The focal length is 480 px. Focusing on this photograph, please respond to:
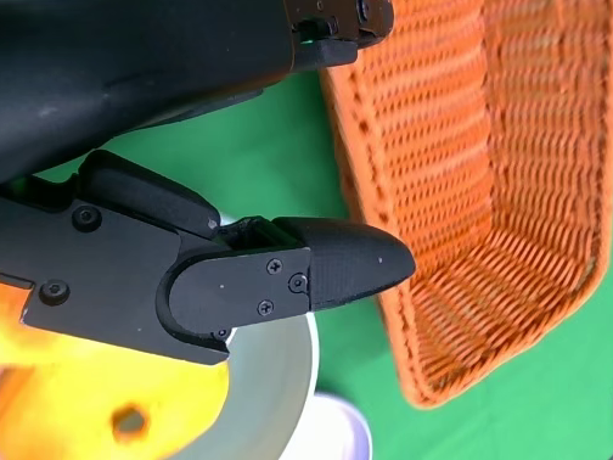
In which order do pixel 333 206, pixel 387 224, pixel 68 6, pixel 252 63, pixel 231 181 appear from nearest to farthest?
1. pixel 68 6
2. pixel 252 63
3. pixel 387 224
4. pixel 231 181
5. pixel 333 206

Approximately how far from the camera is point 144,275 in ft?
0.312

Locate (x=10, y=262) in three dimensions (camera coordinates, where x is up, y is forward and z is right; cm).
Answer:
(-0.6, 8.5, -5.3)

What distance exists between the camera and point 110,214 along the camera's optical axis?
0.090 m

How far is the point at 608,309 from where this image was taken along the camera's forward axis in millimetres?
543

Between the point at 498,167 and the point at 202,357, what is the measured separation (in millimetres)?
319

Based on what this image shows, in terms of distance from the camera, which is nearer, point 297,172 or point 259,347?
point 259,347

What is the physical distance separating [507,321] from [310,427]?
0.572 feet

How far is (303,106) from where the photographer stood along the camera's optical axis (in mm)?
290

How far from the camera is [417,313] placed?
354mm

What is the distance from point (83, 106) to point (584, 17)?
309mm

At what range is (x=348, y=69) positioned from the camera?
0.654ft

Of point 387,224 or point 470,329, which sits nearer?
point 387,224

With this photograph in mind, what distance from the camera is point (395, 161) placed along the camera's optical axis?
1.044 ft

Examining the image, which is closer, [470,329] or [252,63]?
[252,63]

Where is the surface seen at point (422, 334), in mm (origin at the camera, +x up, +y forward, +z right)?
(-74, 342, 82)

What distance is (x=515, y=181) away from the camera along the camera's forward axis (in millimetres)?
363

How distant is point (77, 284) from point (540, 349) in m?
0.525

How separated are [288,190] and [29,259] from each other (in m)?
0.227

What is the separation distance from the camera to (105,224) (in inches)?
3.54

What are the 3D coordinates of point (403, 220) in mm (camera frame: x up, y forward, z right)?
(7, 342, 69)

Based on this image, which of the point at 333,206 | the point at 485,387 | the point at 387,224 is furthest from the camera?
the point at 485,387

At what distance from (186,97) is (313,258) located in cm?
4.8
